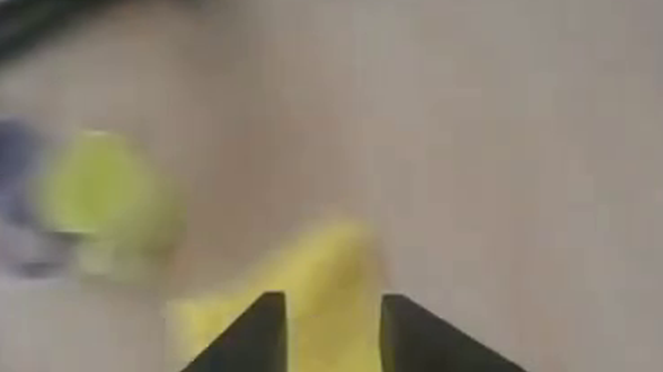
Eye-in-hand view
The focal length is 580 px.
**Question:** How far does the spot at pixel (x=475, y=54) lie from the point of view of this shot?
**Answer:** 0.502m

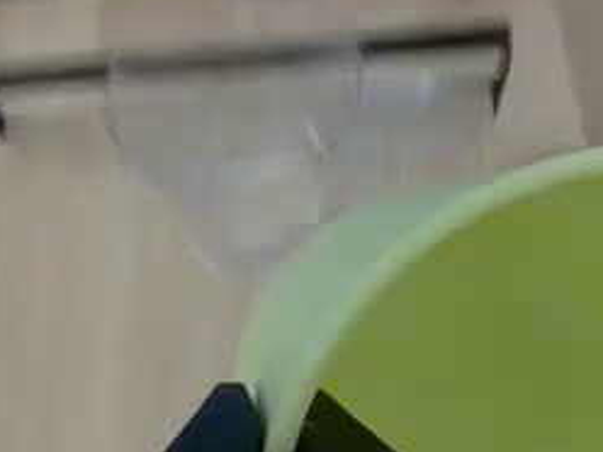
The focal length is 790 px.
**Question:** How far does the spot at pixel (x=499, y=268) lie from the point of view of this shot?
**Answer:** 0.129m

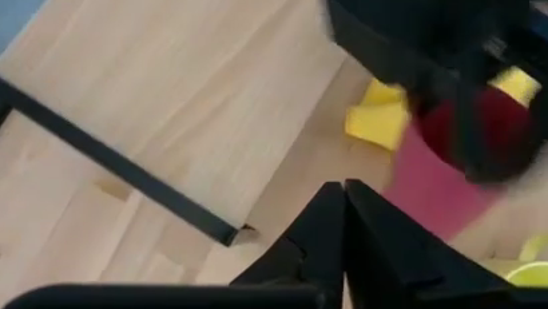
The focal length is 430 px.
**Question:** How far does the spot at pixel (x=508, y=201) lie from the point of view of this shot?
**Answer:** 0.415m

